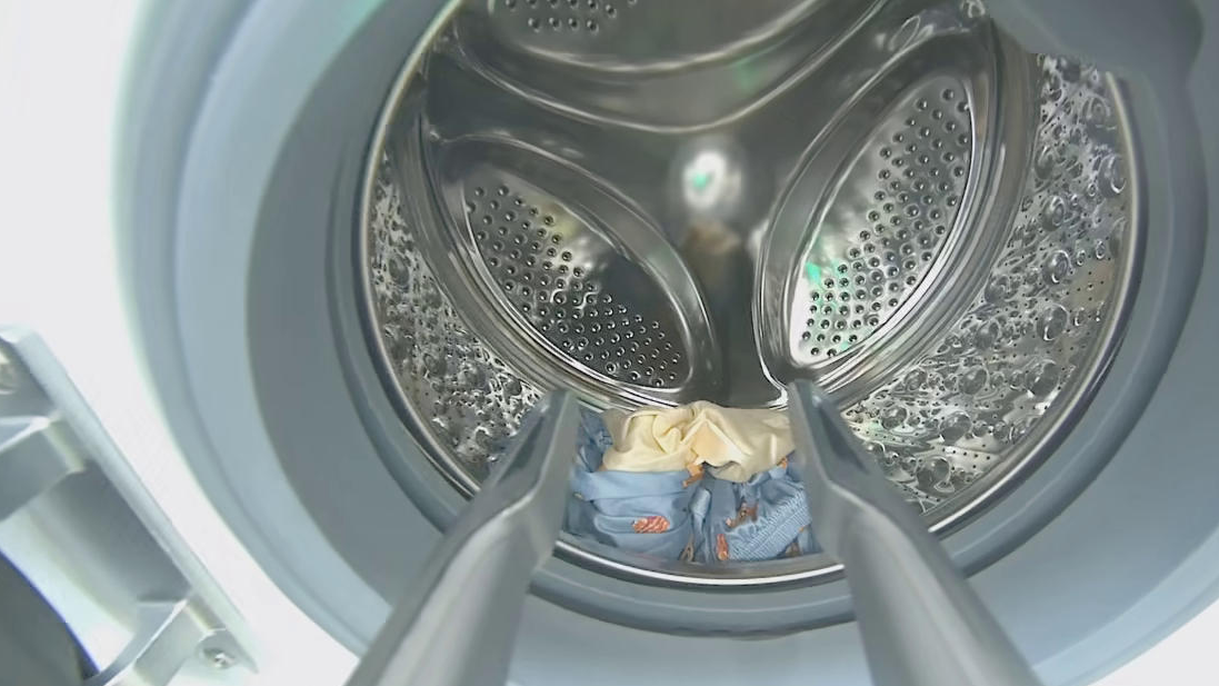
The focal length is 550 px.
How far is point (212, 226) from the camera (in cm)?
10.6
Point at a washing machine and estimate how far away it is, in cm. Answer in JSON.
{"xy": [923, 87], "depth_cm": 40.9}
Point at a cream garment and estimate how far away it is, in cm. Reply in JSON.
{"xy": [737, 440], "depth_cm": 35.3}
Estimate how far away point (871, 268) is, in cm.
49.0
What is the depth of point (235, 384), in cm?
12.5
